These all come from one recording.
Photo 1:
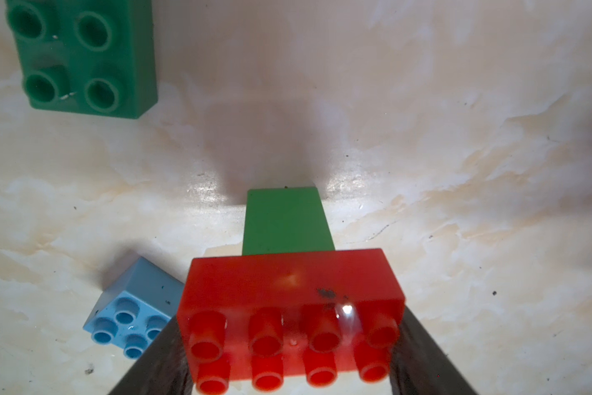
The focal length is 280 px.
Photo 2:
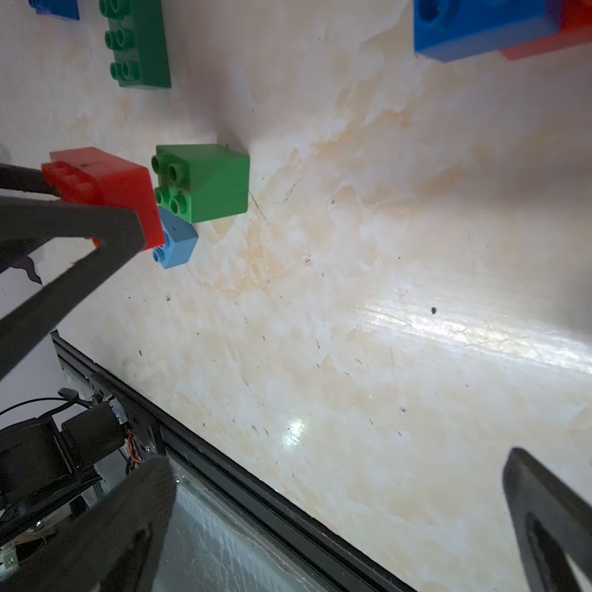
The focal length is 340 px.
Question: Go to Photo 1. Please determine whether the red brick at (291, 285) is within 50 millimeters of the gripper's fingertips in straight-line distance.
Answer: yes

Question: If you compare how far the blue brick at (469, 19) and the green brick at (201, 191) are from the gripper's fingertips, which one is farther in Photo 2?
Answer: green brick

